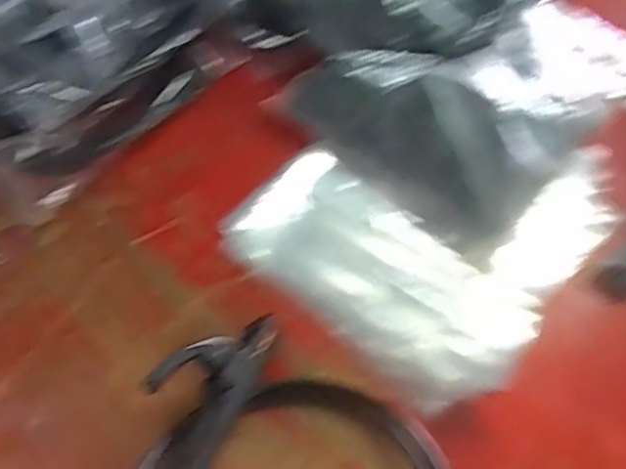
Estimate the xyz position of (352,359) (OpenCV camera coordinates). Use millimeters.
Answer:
(34, 108, 525)

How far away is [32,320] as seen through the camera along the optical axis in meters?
0.522

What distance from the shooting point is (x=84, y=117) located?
592mm

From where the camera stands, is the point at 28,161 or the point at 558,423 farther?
the point at 28,161

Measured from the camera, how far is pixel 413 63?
0.642m

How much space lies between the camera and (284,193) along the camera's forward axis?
598mm

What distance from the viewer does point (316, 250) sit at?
573 mm

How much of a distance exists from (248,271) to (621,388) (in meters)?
0.339

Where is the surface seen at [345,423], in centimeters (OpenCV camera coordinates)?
(2.7, 15.4, 49.0)

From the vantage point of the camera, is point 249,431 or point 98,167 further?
point 98,167

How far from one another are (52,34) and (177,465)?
399 millimetres

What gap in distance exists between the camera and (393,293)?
56.4cm

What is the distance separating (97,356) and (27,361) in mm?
58

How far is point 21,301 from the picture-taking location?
1.751 feet

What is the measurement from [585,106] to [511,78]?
3.19 inches

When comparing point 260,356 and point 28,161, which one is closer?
point 260,356

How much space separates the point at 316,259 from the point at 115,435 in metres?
0.229

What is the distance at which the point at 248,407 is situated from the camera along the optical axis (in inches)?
19.19

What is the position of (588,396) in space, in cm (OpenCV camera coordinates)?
(23.2, 13.7, 51.3)

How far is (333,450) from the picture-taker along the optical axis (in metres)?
0.477

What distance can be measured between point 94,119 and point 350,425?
1.255 feet

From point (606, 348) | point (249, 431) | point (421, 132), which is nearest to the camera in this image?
point (249, 431)

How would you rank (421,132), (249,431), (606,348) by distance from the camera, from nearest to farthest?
(249,431) < (606,348) < (421,132)
